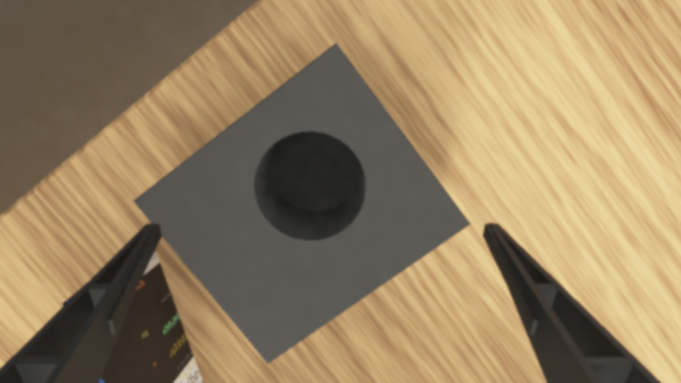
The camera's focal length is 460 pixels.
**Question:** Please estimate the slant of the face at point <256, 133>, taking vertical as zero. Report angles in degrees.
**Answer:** 90

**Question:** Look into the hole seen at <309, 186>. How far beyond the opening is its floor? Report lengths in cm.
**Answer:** 4

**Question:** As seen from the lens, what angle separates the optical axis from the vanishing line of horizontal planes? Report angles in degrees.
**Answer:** 76

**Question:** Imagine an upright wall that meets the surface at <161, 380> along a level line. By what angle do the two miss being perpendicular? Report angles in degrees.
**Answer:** 80

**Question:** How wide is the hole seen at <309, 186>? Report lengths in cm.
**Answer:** 4

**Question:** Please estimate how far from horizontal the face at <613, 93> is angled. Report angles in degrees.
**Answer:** 0

